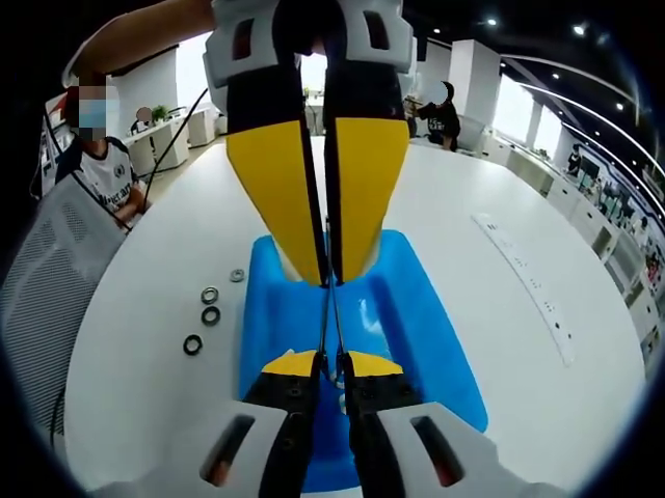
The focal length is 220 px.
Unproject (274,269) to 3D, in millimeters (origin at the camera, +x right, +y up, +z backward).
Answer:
(-50, -13, -178)

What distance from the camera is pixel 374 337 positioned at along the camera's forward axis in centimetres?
16.2

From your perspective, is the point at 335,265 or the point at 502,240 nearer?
the point at 335,265

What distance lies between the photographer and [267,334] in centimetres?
15.5

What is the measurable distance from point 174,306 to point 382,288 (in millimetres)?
201

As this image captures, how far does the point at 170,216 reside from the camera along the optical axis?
0.273m

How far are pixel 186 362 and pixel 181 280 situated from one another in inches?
3.67

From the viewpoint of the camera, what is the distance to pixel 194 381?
0.120 metres

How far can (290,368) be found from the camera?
3.27 inches

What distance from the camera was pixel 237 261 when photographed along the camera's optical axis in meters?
0.215

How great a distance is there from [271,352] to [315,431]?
0.220 feet

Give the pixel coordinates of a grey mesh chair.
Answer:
(51, 301)

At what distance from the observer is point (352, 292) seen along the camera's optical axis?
195mm

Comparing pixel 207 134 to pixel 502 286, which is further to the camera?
pixel 207 134

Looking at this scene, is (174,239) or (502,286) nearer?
(502,286)

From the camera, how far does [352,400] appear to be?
0.220 feet

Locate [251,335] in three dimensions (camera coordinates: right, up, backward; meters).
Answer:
(-0.048, -0.048, -0.115)

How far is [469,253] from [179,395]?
342mm
